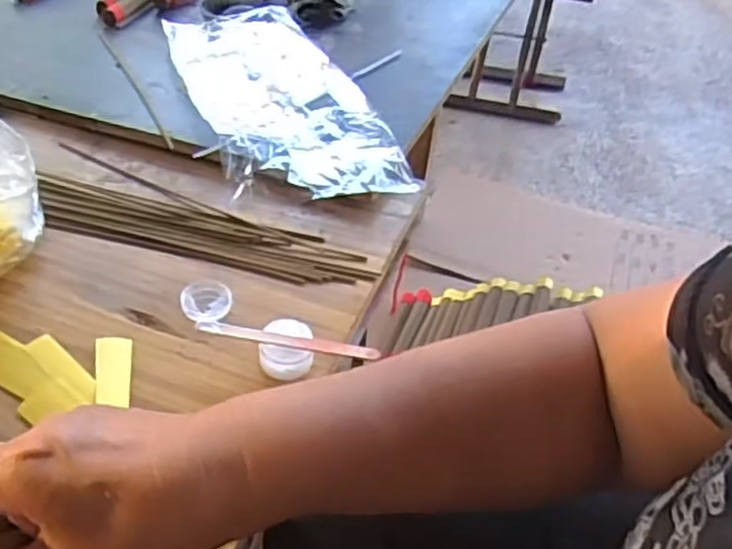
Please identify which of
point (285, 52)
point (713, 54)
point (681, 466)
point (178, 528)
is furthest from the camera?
point (713, 54)

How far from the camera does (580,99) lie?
1.778m

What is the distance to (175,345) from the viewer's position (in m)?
0.505

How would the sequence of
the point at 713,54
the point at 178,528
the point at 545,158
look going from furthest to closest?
the point at 713,54 > the point at 545,158 > the point at 178,528

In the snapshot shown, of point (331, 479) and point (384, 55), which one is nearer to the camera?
point (331, 479)

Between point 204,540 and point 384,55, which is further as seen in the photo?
point 384,55

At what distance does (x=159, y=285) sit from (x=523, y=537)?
12.28 inches

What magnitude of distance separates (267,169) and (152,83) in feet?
0.704

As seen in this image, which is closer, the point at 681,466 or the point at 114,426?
the point at 114,426

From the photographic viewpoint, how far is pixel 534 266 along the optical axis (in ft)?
4.247

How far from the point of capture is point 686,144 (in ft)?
5.436

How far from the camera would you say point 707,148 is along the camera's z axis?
164.7 cm

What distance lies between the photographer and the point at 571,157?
1.572 meters

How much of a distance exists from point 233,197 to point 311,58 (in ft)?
0.845

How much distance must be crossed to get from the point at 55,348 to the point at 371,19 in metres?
0.635

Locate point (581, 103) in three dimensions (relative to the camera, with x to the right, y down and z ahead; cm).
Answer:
(48.4, -39.5, 176.0)

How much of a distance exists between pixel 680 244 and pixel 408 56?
28.69 inches

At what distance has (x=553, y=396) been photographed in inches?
12.51

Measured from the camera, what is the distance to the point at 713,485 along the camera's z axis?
0.260m

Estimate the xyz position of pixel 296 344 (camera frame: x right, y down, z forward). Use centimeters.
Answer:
(-4.8, 4.6, 48.3)

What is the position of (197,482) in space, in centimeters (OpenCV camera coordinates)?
(-6.3, 7.6, 26.5)

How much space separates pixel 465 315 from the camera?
1071 mm

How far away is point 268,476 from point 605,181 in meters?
1.365
